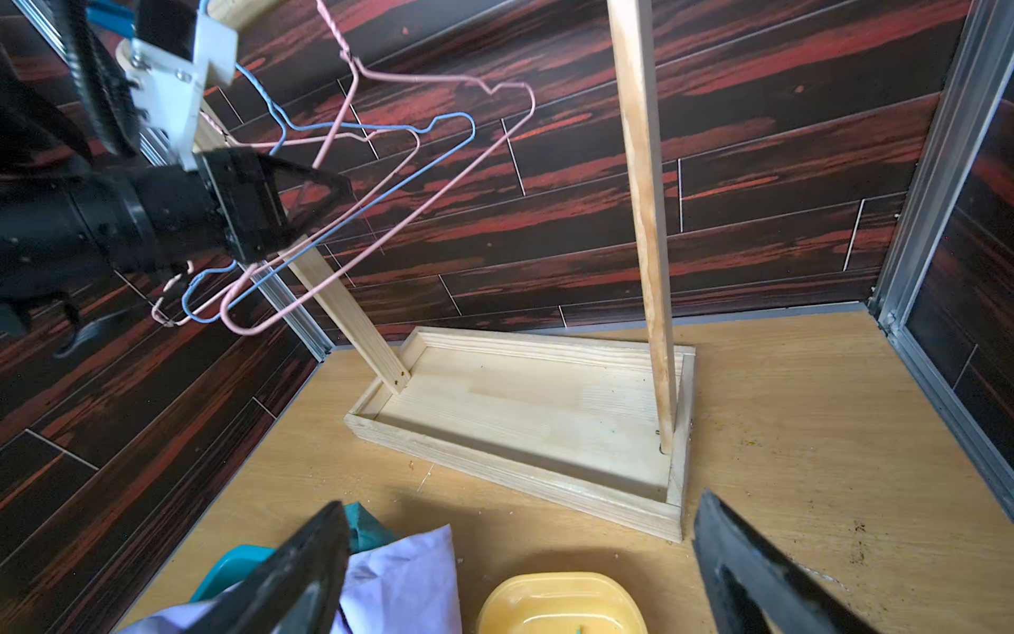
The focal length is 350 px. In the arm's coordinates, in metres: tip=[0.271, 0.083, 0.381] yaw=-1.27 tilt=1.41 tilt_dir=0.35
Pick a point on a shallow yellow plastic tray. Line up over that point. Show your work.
Shallow yellow plastic tray: at (551, 602)
Spot straight below the gripper: below the picture
Gap right in the picture ≈ -0.070 m
Gap up in the picture ≈ 0.087 m
Picture right, in the arm's axes = (cos(yaw), sin(yaw)) = (cos(-1.27), sin(-1.27)) = (0.296, -0.955)
Picture up, in the arm's axes = (-sin(yaw), cos(yaw)) = (0.955, 0.296)
Move = gap right × picture right + gap up × picture up = -0.070 × (0.296, -0.955) + 0.087 × (0.955, 0.296) = (0.062, 0.093) m
Goal = tip + move = (0.271, 0.083) + (0.062, 0.093) = (0.333, 0.176) m
Length of the move = √(0.062² + 0.093²) = 0.112 m
Lined up before moving (within 0.02 m)? 0.112 ≥ 0.02, so no
